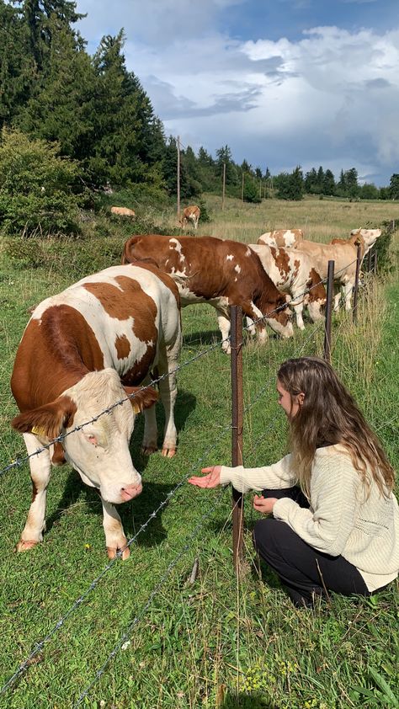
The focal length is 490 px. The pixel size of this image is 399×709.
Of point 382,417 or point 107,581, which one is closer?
point 107,581

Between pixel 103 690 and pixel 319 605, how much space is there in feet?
3.82

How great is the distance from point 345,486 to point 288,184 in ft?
257

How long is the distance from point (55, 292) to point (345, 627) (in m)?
8.60

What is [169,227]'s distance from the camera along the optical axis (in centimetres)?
2034

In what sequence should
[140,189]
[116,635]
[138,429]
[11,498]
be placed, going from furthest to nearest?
[140,189]
[138,429]
[11,498]
[116,635]

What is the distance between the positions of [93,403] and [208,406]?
11.7 feet

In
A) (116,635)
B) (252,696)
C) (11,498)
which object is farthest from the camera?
(11,498)

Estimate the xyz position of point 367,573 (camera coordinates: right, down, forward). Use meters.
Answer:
(0.86, 1.12, 2.53)

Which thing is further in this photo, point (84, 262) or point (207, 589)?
point (84, 262)

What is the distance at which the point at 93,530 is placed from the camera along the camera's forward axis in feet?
12.7

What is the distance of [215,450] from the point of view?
198 inches

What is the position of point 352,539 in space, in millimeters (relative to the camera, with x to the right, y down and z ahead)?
(769, 930, 2488)

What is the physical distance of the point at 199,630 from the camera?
2625mm

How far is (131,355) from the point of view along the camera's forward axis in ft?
14.9

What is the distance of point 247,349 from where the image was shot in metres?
8.41

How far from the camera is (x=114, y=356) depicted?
427cm

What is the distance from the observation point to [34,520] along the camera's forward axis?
365 centimetres

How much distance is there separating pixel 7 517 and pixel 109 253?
9.84m

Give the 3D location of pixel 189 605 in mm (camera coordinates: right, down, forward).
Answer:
(-55, 1420, 2795)

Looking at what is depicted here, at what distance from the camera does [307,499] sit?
2.74 m

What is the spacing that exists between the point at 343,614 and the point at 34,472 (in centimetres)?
226

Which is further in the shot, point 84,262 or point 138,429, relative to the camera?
point 84,262
